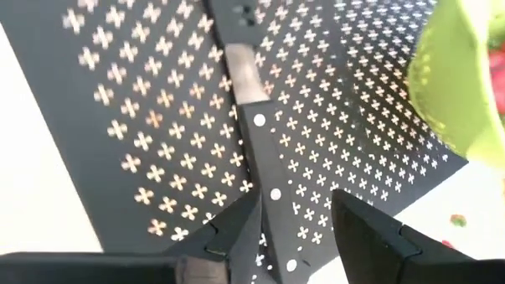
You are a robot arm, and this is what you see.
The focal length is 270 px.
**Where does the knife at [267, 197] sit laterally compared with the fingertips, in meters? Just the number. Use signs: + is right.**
-0.01

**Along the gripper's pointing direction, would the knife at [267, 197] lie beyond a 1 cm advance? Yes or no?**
yes

